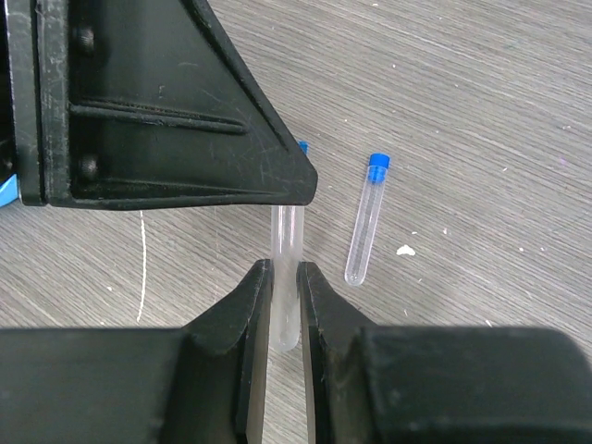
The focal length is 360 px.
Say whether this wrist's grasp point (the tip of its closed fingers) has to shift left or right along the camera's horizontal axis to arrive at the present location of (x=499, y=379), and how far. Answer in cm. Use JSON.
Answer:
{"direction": "right", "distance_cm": 2.1}

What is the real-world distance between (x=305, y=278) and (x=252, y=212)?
5.16 inches

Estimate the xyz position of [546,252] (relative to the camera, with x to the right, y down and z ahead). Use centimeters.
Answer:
(15.2, 1.5, 21.4)

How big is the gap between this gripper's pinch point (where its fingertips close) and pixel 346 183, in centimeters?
10.8

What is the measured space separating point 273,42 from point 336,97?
6.8 cm

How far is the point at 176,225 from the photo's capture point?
0.819 ft

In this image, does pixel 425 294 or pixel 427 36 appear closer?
pixel 425 294

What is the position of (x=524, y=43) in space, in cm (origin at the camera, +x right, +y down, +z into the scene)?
(15.8, -12.4, 24.4)

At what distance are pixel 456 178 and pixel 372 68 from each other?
0.097 m

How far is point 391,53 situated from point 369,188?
103 mm

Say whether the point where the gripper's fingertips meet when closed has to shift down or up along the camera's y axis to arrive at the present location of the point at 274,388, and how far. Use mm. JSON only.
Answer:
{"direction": "down", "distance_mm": 80}

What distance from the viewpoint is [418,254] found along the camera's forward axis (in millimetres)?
223

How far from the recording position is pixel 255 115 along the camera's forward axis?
0.370 ft

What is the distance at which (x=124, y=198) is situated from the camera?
95 millimetres

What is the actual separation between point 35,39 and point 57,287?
0.737 ft

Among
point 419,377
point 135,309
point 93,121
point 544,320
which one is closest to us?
point 419,377

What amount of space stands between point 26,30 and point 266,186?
0.073 metres

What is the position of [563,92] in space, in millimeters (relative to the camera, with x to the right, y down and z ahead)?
(177, -87, 233)

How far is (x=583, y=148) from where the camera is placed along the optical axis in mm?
224

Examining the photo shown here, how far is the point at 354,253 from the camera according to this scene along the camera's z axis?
227 mm

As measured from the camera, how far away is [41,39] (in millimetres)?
75

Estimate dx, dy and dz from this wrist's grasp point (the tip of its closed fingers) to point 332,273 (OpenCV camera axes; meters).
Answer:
(0.028, 0.012, 0.079)

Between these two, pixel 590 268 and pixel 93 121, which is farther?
pixel 590 268

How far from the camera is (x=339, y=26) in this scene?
0.875 feet

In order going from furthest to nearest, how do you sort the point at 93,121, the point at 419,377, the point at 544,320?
1. the point at 544,320
2. the point at 93,121
3. the point at 419,377

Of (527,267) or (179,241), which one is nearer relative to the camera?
(527,267)

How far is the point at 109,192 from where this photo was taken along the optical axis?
9.4 cm
